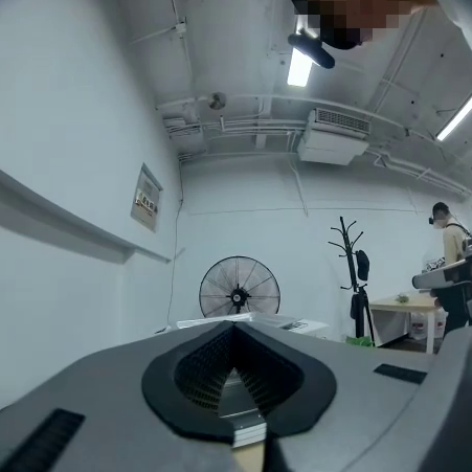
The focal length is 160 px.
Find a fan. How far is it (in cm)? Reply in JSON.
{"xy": [239, 285], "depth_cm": 152.0}
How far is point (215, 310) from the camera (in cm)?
147.2
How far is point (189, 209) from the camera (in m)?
2.188
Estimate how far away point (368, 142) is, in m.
1.704
